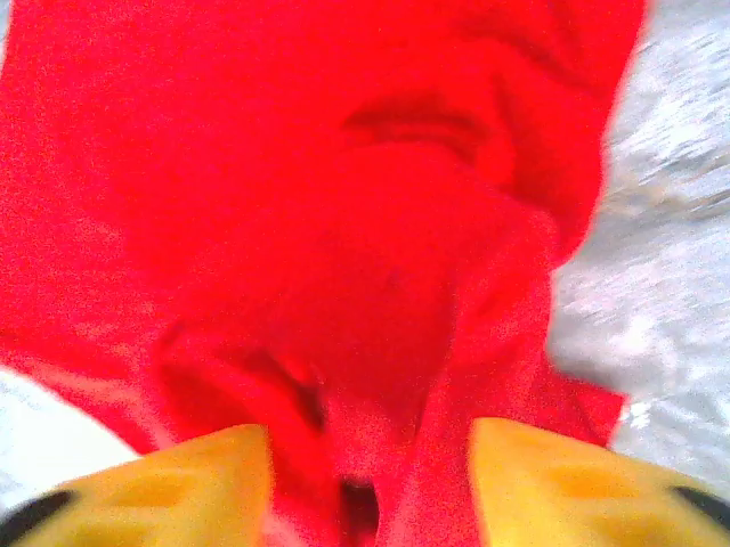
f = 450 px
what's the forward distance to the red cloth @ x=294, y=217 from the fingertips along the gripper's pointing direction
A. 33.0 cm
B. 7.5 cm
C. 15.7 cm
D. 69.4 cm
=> C.
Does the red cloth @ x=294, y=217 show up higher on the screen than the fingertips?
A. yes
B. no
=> A.
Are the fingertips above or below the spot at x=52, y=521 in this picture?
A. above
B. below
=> A.
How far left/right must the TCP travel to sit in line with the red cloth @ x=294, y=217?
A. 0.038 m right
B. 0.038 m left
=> B.
